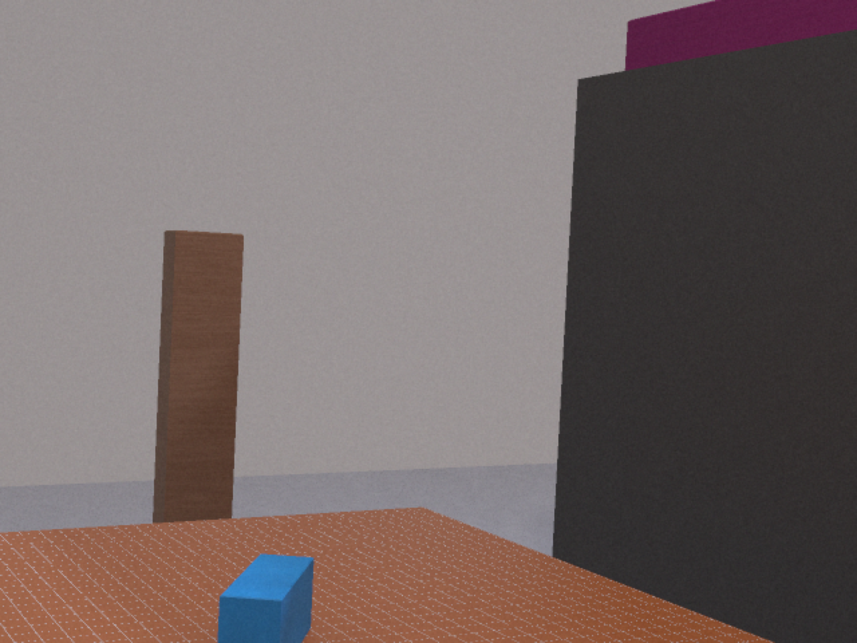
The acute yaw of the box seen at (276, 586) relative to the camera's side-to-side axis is 85 degrees.
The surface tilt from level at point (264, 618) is 90 degrees.
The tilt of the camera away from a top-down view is 88 degrees.
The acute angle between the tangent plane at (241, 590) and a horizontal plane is 1 degree.
